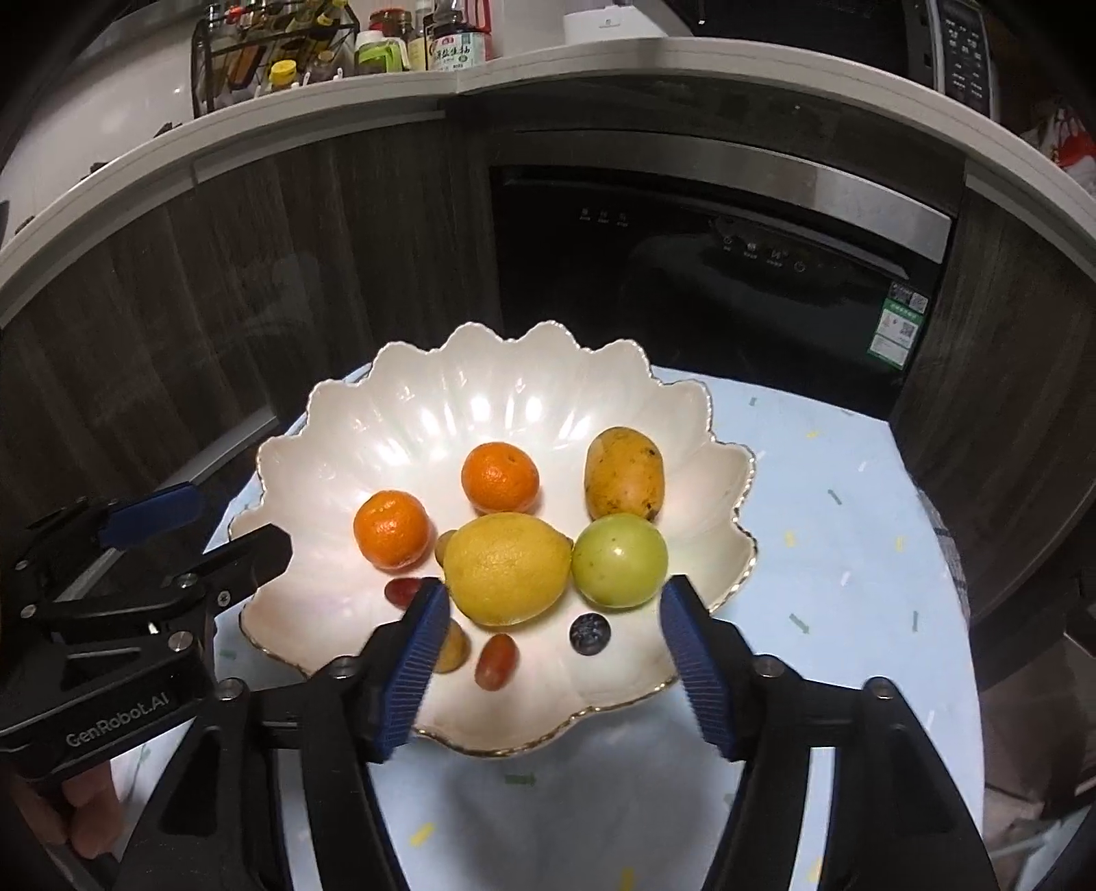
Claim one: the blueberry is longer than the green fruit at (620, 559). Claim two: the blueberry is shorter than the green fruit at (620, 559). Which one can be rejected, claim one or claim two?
claim one
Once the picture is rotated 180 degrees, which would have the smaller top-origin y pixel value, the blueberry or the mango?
the blueberry
